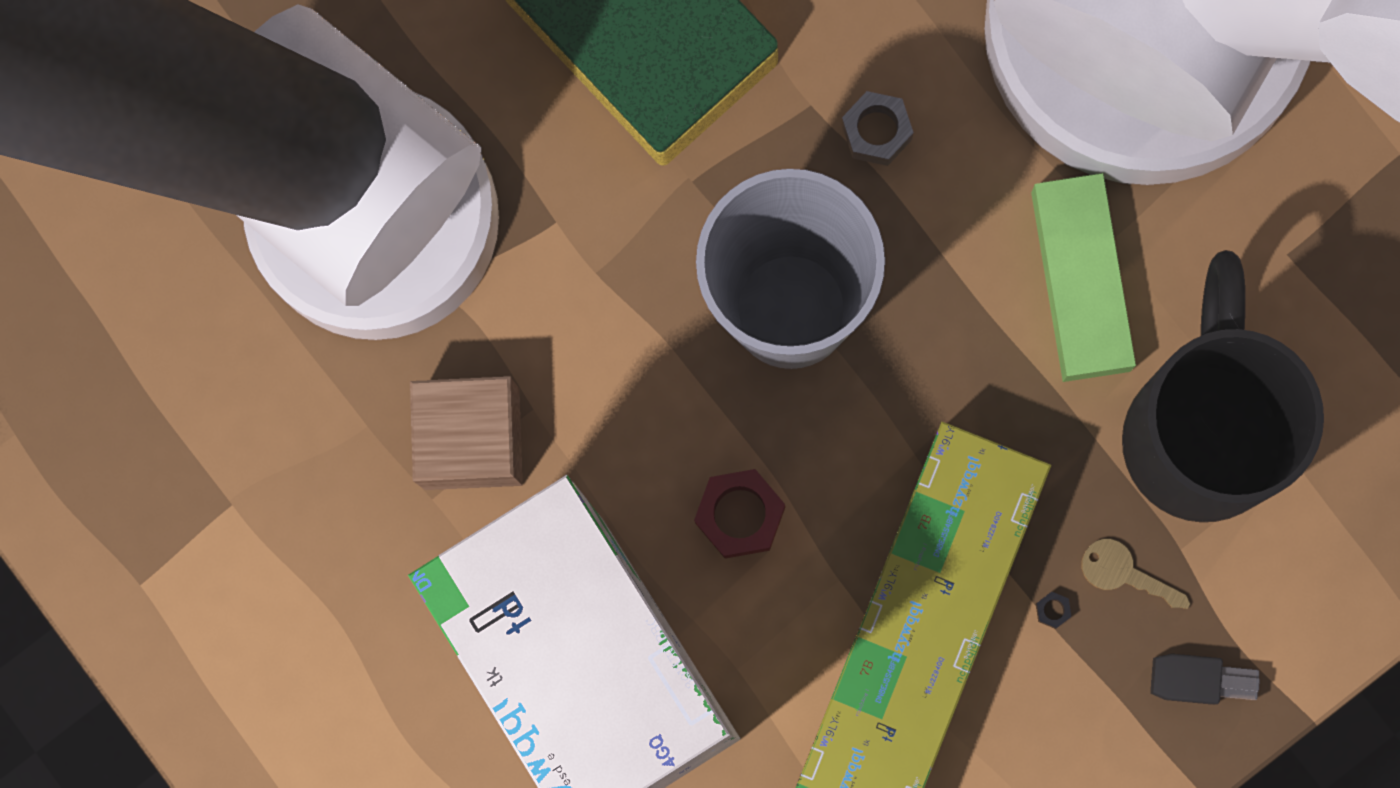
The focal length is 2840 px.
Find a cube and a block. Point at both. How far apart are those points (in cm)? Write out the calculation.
Cube: pixel (466, 433), depth: about 111.7 cm
Block: pixel (1083, 278), depth: about 113.9 cm
Offset in the image plane: about 25.4 cm
Depth offset = 113.9 - 111.7 = 2.2 cm
Total distance = sqrt(offset in the image plane^2 + depth offset^2) = sqrt(25.4^2 + 2.2^2) = 25.5 cm
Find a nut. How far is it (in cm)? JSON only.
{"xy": [1055, 598], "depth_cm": 113.4}
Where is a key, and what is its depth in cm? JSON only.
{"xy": [1123, 571], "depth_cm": 113.8}
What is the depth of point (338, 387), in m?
1.161
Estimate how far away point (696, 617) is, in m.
1.144
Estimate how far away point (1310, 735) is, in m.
1.857
